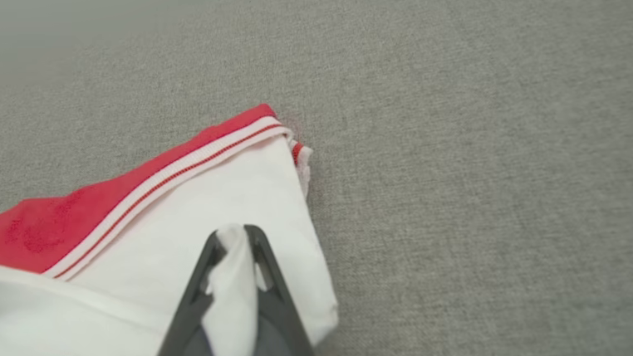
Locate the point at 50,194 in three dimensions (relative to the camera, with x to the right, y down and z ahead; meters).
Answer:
(-0.137, 0.008, 0.190)

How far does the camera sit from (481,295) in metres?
0.136

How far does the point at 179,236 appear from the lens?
0.134m

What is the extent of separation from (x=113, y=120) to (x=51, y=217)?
8.8 cm

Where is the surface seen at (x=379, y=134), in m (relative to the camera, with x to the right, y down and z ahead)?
(0.026, -0.018, 0.185)

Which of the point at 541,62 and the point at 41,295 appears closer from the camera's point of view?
the point at 41,295

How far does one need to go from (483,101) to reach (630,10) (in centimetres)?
9.5

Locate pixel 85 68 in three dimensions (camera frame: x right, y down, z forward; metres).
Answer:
(-0.175, -0.085, 0.290)

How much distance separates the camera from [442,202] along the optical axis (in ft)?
0.522

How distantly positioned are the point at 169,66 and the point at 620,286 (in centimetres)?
24.5

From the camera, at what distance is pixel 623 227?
146 millimetres

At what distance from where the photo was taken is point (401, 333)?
13.0 centimetres

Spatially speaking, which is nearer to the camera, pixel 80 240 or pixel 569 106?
pixel 80 240

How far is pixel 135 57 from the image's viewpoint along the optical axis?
0.931 ft

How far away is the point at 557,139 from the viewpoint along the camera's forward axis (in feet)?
0.565

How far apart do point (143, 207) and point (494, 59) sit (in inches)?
6.72

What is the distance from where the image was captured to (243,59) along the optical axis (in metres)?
0.248

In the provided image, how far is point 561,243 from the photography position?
14.4 cm

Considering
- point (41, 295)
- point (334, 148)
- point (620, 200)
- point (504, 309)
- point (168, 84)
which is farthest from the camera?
point (168, 84)

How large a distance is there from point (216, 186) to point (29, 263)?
7.9cm

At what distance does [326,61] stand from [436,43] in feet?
0.177

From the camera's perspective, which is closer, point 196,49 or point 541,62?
point 541,62

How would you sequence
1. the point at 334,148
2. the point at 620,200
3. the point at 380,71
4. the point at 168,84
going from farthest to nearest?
the point at 168,84, the point at 380,71, the point at 334,148, the point at 620,200
